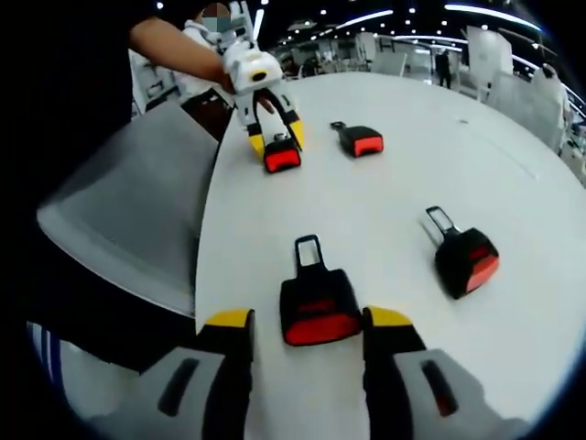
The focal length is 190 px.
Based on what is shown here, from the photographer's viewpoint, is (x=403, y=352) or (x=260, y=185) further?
(x=260, y=185)

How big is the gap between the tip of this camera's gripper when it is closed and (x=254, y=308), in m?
0.044

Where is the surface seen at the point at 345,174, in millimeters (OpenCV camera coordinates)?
(57, -63, 234)

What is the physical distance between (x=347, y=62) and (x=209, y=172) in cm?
614.4

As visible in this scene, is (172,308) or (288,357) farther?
(172,308)

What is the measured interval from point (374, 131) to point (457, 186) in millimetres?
140

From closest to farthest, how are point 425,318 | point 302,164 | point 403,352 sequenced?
1. point 403,352
2. point 425,318
3. point 302,164

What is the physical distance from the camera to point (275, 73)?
21.8cm

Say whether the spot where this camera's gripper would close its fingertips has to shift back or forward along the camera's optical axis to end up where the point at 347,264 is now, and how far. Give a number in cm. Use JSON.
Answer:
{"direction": "forward", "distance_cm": 2.7}

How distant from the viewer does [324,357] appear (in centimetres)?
10.6

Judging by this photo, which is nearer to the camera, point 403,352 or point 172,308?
point 403,352

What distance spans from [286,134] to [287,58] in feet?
19.559

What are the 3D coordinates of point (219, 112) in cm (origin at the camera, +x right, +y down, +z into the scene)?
(-47.8, -66.2, 93.1)

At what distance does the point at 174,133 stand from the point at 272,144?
0.221m

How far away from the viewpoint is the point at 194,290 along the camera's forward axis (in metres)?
0.179

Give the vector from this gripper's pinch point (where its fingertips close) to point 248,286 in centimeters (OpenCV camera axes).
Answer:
(-4.8, -0.9, 3.1)

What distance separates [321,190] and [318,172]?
0.125ft

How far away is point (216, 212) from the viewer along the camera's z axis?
238 millimetres

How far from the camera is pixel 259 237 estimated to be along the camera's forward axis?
19.2 centimetres

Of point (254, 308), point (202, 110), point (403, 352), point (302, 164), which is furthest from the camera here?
point (202, 110)

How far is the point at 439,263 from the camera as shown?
0.121 m

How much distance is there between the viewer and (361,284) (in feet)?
0.452

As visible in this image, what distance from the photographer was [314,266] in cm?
13.1

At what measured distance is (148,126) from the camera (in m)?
0.230

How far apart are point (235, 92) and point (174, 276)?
27.7 centimetres

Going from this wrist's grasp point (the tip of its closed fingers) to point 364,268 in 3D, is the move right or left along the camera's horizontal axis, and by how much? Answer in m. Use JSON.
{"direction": "right", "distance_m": 0.048}

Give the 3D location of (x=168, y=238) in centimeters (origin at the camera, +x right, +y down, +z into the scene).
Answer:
(-15.6, 1.7, 19.0)
